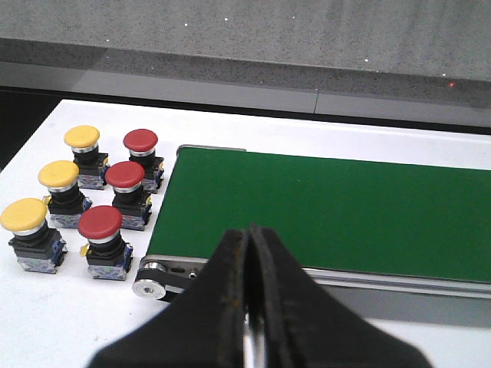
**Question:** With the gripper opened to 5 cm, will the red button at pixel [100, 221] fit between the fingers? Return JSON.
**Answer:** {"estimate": true}

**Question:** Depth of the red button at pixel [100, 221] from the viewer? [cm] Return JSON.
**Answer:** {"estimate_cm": 34.1}

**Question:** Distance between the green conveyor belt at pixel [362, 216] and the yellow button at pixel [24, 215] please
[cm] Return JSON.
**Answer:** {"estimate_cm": 31.3}

